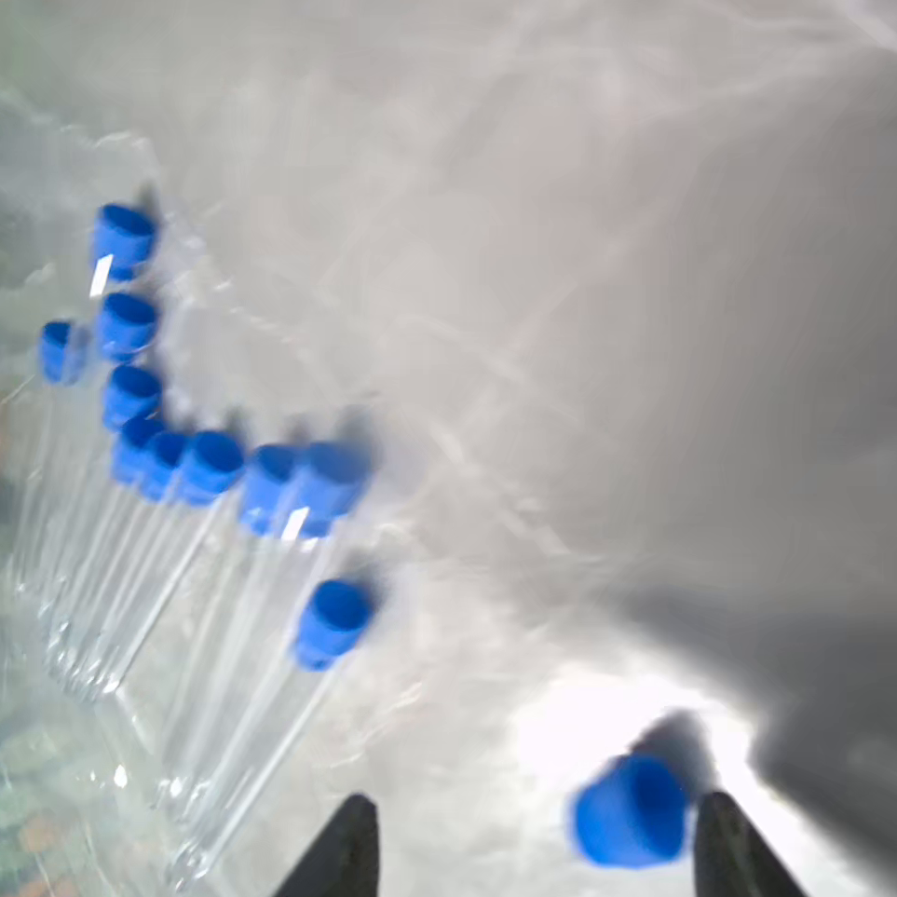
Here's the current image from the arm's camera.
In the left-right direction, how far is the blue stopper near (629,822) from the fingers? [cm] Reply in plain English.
2 cm right, roughly.

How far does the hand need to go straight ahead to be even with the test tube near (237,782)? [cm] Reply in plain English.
About 8 cm along the axis.

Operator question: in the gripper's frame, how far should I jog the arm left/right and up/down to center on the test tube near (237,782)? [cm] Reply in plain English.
Go 10 cm left and 9 cm down.

